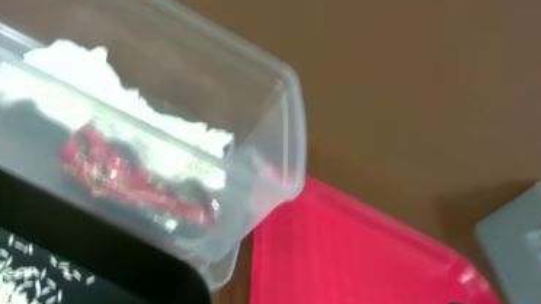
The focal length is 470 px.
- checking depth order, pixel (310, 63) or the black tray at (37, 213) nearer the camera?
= black tray at (37, 213)
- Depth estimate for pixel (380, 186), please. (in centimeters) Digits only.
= 62.4
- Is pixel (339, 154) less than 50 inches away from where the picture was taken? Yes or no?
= Yes.
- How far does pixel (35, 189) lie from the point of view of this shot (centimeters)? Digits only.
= 27.1
